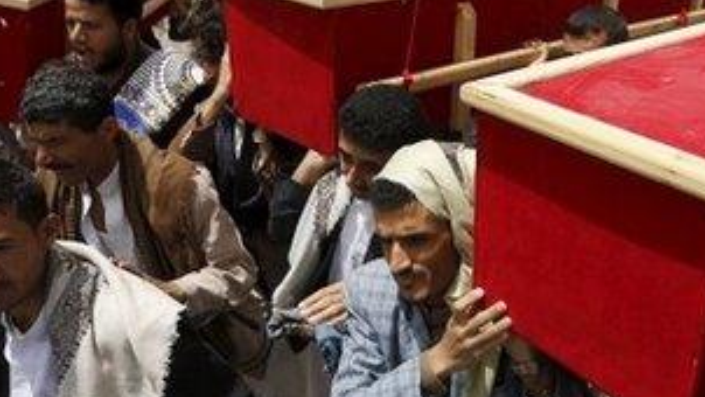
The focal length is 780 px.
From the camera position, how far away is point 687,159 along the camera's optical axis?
1.10 meters

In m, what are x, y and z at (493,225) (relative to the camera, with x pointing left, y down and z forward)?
(-0.29, 0.06, 1.58)

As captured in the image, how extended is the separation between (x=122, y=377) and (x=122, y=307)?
0.52 feet

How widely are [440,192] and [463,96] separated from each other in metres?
0.32

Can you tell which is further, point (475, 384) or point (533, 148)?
point (475, 384)

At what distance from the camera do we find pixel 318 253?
2.55 m

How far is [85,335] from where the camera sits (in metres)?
1.86

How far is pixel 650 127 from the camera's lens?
1259mm

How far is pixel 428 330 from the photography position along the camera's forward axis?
196cm

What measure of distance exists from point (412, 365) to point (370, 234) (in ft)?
2.29

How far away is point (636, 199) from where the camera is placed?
4.02 feet

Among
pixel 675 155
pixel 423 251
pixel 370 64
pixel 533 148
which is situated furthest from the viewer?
pixel 370 64

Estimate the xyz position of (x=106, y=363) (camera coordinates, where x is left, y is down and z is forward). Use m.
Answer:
(0.55, 0.37, 1.86)

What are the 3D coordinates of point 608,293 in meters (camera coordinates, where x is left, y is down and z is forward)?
(-0.46, 0.17, 1.34)

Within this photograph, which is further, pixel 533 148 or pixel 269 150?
pixel 269 150

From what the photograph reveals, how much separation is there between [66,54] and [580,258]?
2368 mm

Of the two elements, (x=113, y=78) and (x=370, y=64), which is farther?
(x=113, y=78)

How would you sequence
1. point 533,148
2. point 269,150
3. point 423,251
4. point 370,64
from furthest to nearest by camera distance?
point 269,150 → point 370,64 → point 423,251 → point 533,148

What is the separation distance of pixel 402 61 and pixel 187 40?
1769mm

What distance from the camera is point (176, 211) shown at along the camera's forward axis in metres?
2.41

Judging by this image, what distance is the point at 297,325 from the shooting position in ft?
8.35

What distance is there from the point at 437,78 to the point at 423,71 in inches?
2.8

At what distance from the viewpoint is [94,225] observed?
97.8 inches
